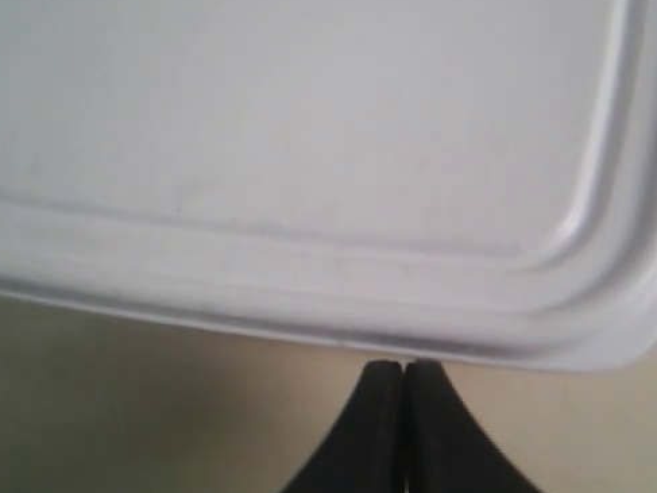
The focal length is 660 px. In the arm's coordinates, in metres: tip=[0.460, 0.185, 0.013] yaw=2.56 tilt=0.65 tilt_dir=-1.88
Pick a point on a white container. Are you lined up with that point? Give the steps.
White container: pixel (420, 141)
Where the gripper would land, going straight down: (428, 410)
Offset right in the picture ~ -0.002 m
Offset up in the picture ~ 0.063 m
Picture right, in the arm's axes = (cos(yaw), sin(yaw)) = (cos(2.56), sin(2.56)) = (-0.836, 0.549)
Picture up, in the arm's axes = (-sin(yaw), cos(yaw)) = (-0.549, -0.836)
Move = offset right * picture right + offset up * picture up = -0.002 * (-0.836, 0.549) + 0.063 * (-0.549, -0.836) = (-0.033, -0.054) m
Target = tip + move = (0.460, 0.185) + (-0.033, -0.054) = (0.427, 0.131) m
Distance to move = sqrt((-0.033)**2 + (-0.054)**2) = 0.063 m
Lined up (within 0.02 m)? 0.063 >= 0.02, so no
